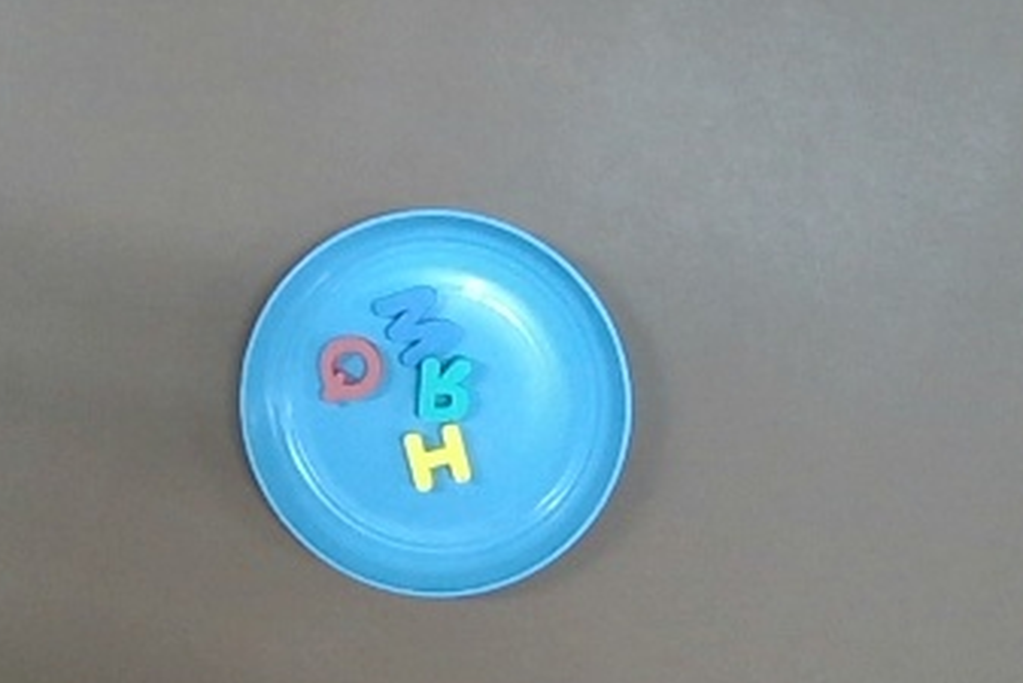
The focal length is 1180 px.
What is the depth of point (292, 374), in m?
0.61
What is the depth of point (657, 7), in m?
0.59
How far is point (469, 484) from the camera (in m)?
0.61
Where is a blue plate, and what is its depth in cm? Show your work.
Location: (517, 508)
Edge pixels: (297, 264), (576, 543)
Apparent size = √((576 − 297)² + (543 − 264)²) = 395 px
True size ≈ 20.0 cm
Depth = focal length × true size / apparent size = 1180 × 20.0 / 395 = 59.7 cm
